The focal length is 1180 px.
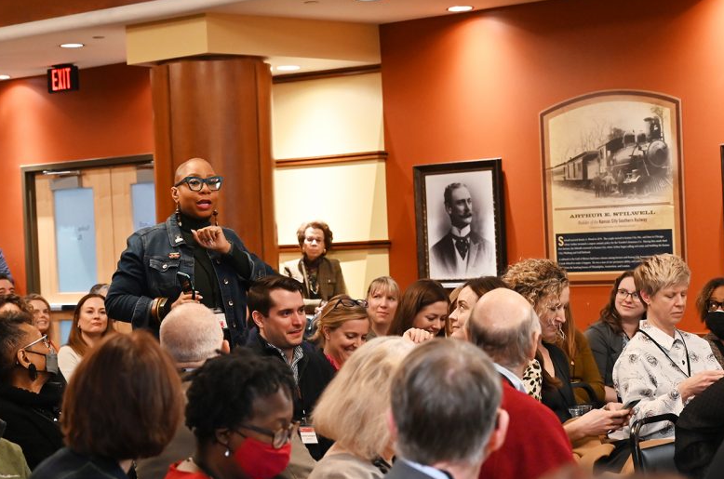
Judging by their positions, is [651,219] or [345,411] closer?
[345,411]

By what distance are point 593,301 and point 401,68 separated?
2.36 meters

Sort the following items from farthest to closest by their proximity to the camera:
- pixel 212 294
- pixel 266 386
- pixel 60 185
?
pixel 60 185 → pixel 212 294 → pixel 266 386

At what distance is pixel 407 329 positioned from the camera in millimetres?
5591

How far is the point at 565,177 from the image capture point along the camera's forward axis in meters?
8.60

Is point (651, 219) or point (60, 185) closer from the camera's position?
point (651, 219)

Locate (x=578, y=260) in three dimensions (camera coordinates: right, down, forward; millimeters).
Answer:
(1565, 155, 8575)

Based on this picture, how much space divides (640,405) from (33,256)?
8.20m

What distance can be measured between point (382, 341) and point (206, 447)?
22.6 inches

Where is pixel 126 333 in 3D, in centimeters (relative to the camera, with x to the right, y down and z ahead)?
(-52, 21, 260)

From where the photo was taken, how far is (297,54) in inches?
345

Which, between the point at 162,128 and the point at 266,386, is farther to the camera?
the point at 162,128

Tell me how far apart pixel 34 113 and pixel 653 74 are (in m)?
6.24

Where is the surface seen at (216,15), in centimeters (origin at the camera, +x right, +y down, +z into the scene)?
(-103, -159, 836)

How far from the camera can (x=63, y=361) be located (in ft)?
20.3

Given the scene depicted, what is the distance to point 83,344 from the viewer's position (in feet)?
21.3

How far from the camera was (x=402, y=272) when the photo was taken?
30.9ft

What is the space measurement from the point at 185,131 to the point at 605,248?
3.13m

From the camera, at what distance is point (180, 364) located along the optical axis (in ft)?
13.0

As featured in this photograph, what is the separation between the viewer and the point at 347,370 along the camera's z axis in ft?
10.0

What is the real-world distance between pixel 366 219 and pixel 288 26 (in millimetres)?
1758

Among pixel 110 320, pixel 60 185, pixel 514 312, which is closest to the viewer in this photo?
pixel 514 312

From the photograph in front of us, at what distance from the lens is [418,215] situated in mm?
9223
